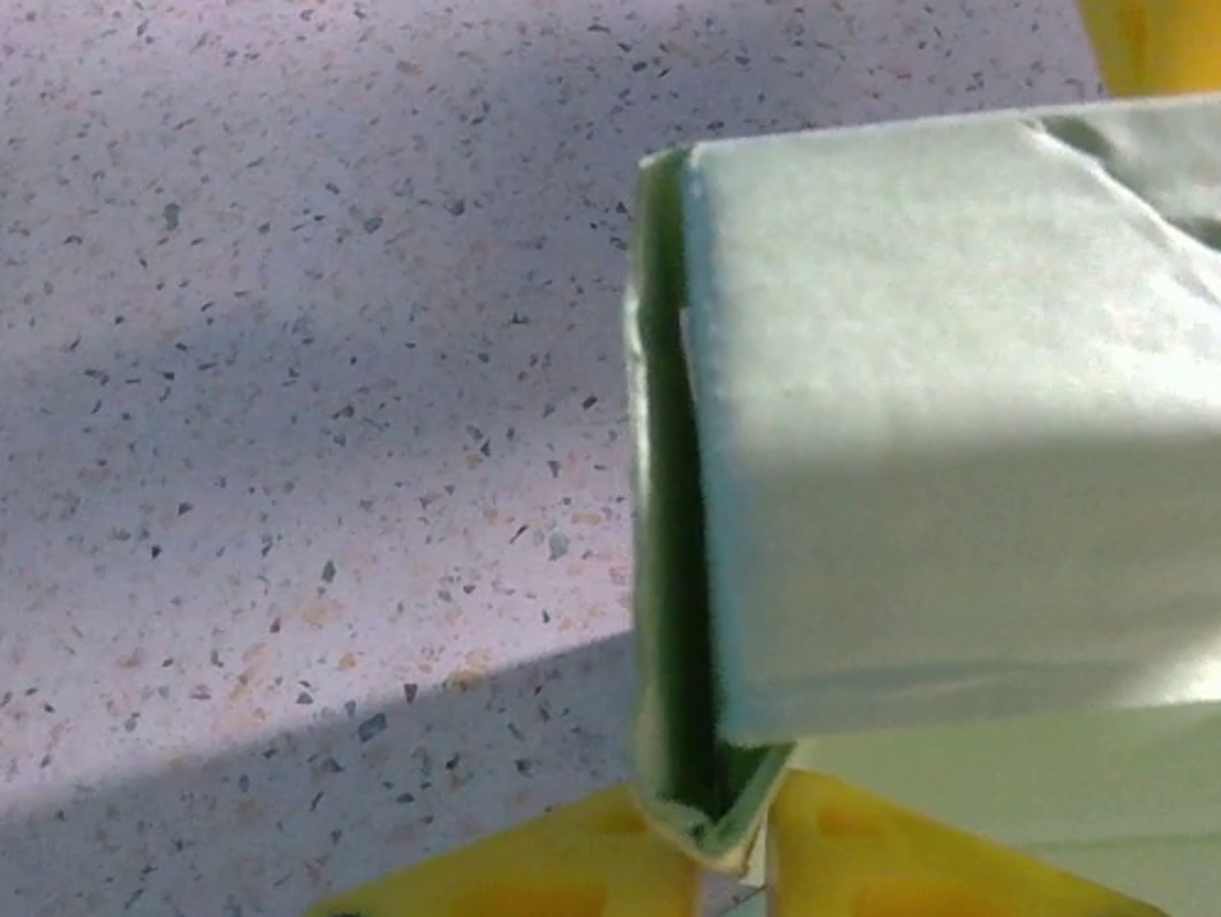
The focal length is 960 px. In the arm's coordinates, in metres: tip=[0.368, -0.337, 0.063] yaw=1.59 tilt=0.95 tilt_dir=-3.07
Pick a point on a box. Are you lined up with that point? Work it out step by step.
Box: at (1011, 430)
Spot straight below the gripper: (731, 827)
Gap right in the picture ≈ 0.019 m
Gap up in the picture ≈ 0.014 m
Picture right, in the arm's axes = (cos(yaw), sin(yaw)) = (cos(1.59), sin(1.59)) = (-0.019, 1.000)
Picture up, in the arm's axes = (-sin(yaw), cos(yaw)) = (-1.000, -0.019)
Move = gap right × picture right + gap up × picture up = 0.019 × (-0.019, 1.000) + 0.014 × (-1.000, -0.019) = (-0.014, 0.019) m
Goal = tip + move = (0.368, -0.337) + (-0.014, 0.019) = (0.354, -0.318) m
Length of the move = √((-0.014)² + 0.019²) = 0.024 m
Lined up (within 0.02 m)? 0.024 ≥ 0.02, so no
